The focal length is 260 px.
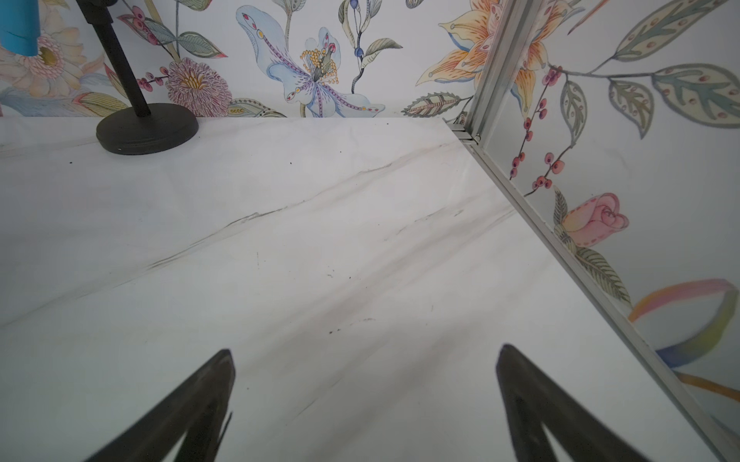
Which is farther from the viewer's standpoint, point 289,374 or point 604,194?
point 604,194

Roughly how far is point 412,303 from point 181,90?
43.6 centimetres

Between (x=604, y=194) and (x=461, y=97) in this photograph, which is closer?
(x=604, y=194)

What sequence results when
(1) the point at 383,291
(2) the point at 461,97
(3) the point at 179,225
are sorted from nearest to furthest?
1. (1) the point at 383,291
2. (3) the point at 179,225
3. (2) the point at 461,97

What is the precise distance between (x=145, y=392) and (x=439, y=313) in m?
0.20

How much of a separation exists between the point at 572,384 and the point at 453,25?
1.412ft

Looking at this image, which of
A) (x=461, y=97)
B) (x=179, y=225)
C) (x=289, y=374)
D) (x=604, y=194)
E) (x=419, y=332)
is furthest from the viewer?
(x=461, y=97)

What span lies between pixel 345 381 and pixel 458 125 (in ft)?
1.49

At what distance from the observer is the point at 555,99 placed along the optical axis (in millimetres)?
344

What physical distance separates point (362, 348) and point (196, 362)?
4.21 inches

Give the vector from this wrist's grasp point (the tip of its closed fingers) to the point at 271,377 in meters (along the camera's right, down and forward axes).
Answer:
(-0.057, 0.041, 0.068)

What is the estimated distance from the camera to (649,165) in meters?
0.25

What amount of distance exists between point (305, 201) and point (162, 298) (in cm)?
14.4

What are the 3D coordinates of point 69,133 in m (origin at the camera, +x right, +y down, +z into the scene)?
(-0.377, -0.106, 0.332)

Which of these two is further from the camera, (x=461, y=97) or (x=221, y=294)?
(x=461, y=97)

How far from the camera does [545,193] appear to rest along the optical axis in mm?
364

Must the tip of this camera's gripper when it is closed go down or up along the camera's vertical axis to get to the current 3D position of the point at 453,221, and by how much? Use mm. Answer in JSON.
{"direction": "up", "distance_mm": 51}

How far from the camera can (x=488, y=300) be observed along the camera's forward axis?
0.698 feet

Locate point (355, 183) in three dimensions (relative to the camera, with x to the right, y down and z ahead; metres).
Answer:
(-0.007, -0.043, 0.307)

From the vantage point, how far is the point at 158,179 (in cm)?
28.3

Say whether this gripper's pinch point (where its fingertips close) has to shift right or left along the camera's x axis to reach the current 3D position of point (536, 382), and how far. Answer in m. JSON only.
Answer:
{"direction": "right", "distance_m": 0.051}

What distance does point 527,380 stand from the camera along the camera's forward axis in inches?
3.11

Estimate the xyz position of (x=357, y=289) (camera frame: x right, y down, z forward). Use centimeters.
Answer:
(-0.3, 5.2, 21.0)

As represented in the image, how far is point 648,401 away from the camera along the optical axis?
16.9cm

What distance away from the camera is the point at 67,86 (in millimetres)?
366

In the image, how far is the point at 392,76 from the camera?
41.7 centimetres

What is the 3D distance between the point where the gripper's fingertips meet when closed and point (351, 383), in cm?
8.3
